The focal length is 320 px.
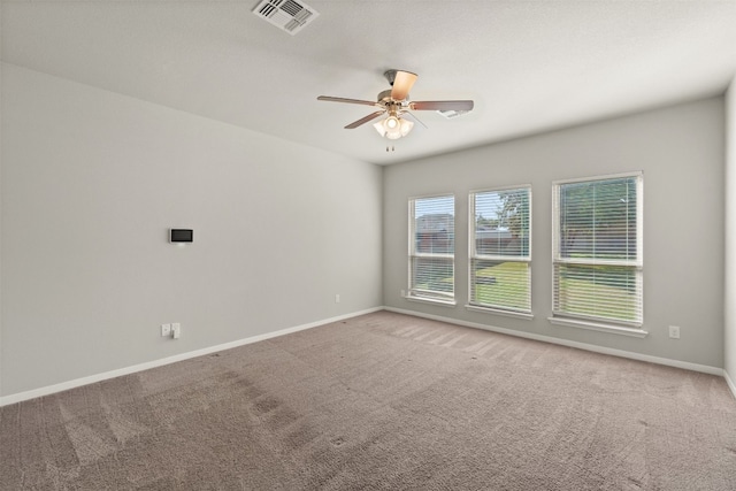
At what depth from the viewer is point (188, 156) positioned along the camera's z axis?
3.69 metres

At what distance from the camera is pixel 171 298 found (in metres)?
3.58

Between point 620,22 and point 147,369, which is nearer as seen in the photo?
point 620,22

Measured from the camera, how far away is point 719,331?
324cm

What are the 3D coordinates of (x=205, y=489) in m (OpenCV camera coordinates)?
(-0.89, 1.34, 1.77)

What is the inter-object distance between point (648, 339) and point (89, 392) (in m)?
5.66

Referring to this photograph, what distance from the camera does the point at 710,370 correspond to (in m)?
3.26

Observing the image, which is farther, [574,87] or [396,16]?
[574,87]

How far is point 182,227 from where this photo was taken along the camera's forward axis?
3.64m

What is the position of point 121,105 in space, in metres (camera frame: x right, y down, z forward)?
(-2.47, -1.40, 3.22)

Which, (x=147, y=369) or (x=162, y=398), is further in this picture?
(x=147, y=369)

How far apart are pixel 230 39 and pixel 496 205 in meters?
3.94

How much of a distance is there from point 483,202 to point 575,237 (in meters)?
1.33

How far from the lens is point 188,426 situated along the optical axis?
2.37m

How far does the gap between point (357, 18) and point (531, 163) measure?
331 cm

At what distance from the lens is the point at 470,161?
5043 mm

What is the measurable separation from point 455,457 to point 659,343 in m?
3.06

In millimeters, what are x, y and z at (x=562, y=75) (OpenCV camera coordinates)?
(1694, -1479, 2795)

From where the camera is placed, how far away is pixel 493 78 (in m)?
2.87

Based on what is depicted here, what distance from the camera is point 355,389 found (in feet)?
9.64

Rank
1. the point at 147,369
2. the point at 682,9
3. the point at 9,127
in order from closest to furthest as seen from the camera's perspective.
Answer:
the point at 682,9
the point at 9,127
the point at 147,369

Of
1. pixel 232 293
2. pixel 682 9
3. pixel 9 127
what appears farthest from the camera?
pixel 232 293

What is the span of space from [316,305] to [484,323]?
2.61 meters
